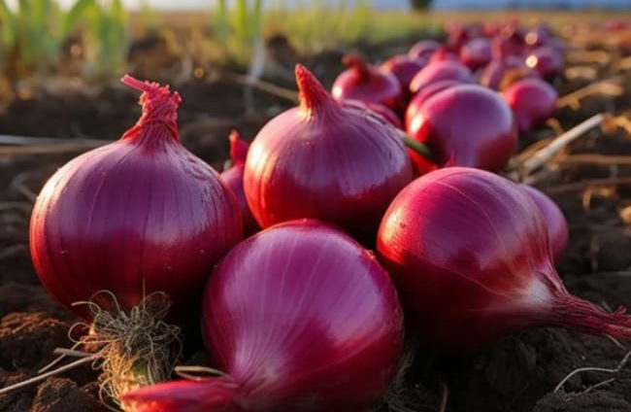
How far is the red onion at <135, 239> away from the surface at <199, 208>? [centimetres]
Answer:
2.7 cm
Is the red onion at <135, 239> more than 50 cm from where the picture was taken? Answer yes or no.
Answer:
No
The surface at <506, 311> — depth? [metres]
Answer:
0.427 m
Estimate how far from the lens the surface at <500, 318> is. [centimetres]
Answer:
42.9 cm
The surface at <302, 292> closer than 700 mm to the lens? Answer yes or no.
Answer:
Yes
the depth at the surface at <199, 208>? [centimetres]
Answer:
42.5 cm
